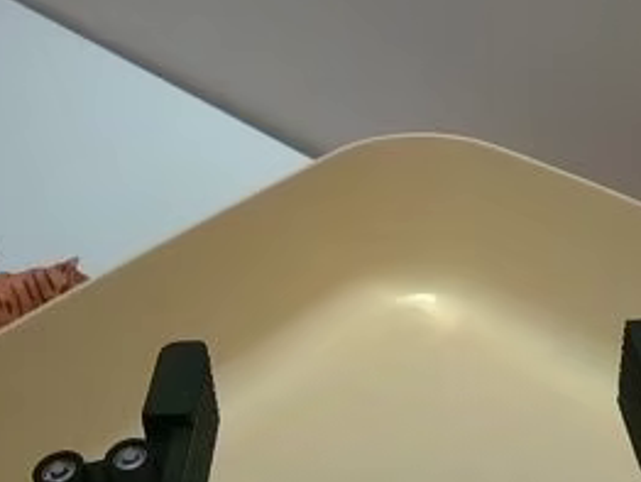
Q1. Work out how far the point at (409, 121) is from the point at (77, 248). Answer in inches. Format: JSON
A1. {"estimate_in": 7.0}

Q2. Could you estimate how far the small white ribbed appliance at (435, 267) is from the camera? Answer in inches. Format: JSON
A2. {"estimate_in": null}

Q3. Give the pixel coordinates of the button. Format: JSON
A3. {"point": null}

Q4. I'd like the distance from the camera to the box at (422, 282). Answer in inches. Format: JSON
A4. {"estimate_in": 17.0}

